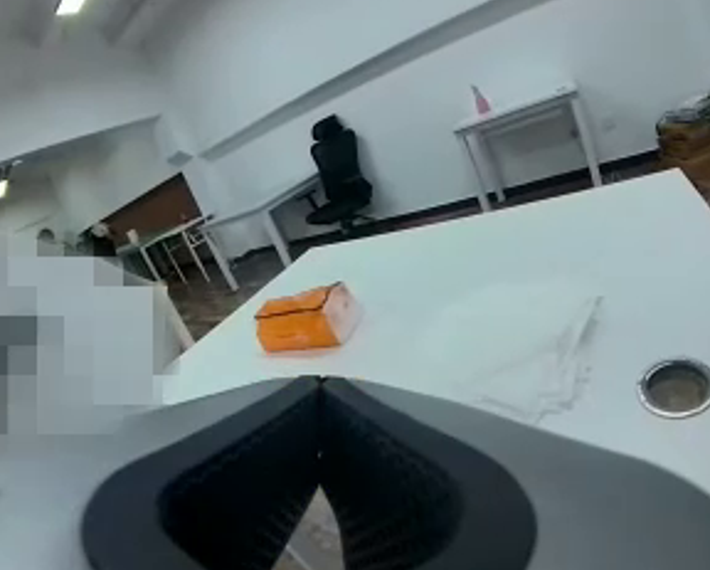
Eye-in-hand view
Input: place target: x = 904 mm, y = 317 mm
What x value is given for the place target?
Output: The x value for the place target is 904 mm.
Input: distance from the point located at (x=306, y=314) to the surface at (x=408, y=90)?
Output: 2.37 meters
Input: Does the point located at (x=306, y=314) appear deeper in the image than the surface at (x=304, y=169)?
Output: no
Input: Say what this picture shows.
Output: A gripper is pointed at a white table with an orange packet and a crumpled clear plastic bag on it.
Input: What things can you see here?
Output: I can see an orange packet, a clear plastic bag, white tables, a black office chair, a pink bottle and a round metal-rimmed hole in the tabletop.
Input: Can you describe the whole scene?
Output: A dark gripper reaches in from the bottom of the view over a white table, where an orange packet and a see-through plastic bag are lying. Behind it is a white-walled room with more tables and a black office chair. Part of the left side is hidden by blocky pixelation.
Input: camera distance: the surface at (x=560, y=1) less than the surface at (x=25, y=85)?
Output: yes
